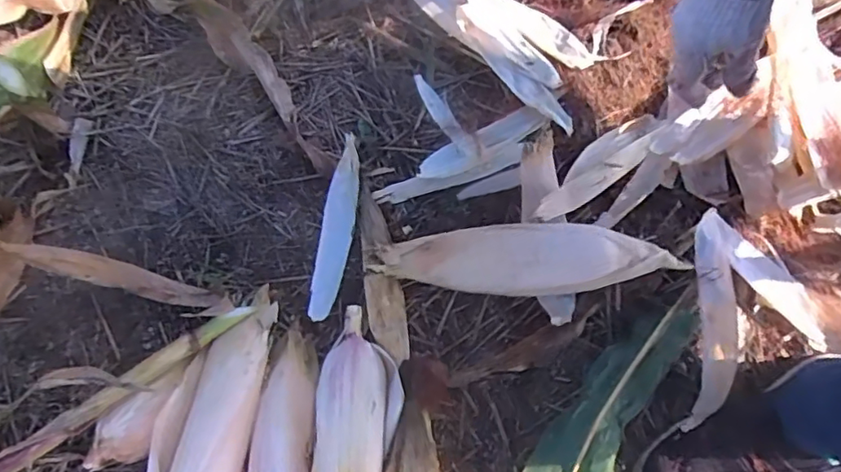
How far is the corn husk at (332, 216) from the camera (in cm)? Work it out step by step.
Opposite edges: (353, 135), (321, 321)
Real span ≈ 20.7 cm
Span in the image = sqrt((353 - 321)^2 + (321 - 135)^2) = 189 px
Focal length ≈ 580 px
Distance from the camera = focal length * real span / span in the image = 580 * 20.7 / 189 = 63.5 cm
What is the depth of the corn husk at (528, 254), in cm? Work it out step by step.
Opposite edges: (370, 264), (692, 264)
Real span ≈ 32.8 cm
Span in the image = 692 - 370 = 322 px
Distance from the camera = focal length * real span / span in the image = 580 * 32.8 / 322 = 59.1 cm
